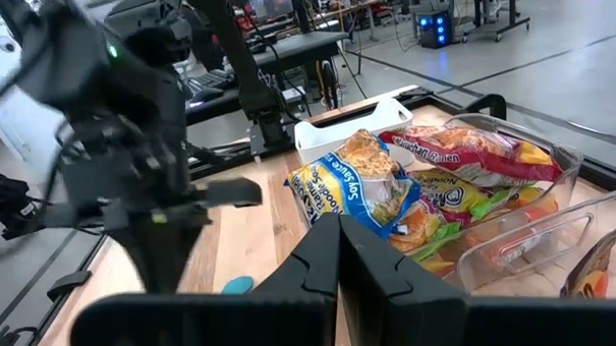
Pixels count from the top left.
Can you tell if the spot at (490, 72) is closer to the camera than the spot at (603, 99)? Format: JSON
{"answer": false}

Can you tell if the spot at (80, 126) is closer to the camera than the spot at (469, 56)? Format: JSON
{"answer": true}

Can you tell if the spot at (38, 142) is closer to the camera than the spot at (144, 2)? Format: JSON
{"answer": false}

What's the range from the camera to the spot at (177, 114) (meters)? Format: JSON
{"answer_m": 0.3}

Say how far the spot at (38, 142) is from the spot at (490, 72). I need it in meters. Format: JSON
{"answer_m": 4.8}

